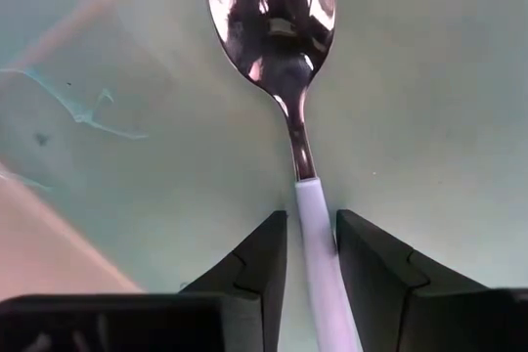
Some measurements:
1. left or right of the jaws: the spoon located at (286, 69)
left
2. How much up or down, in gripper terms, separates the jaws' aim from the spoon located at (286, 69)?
up by 2.0 inches
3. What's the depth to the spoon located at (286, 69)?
approximately 3.4 inches
